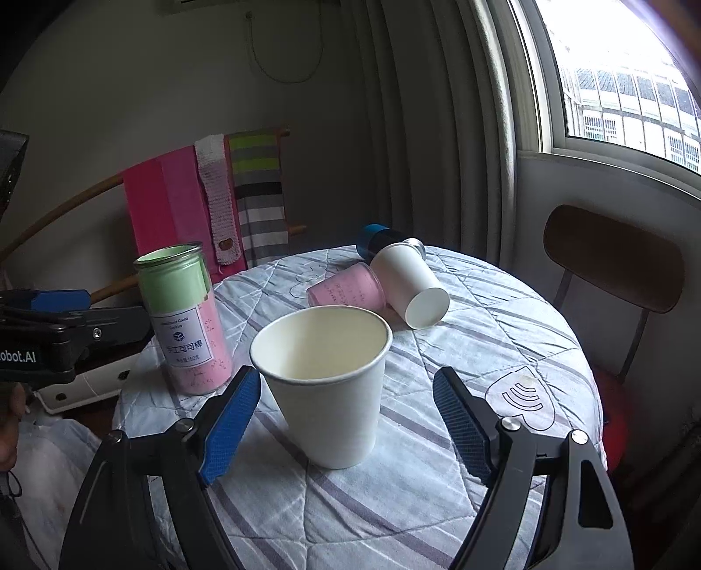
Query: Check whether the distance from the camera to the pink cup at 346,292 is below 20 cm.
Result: no
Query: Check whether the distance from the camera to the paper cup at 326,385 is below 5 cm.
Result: no
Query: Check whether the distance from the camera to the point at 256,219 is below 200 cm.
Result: yes
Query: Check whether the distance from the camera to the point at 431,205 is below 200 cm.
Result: yes
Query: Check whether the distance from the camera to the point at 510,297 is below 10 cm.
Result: no
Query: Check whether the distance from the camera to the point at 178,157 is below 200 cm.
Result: yes
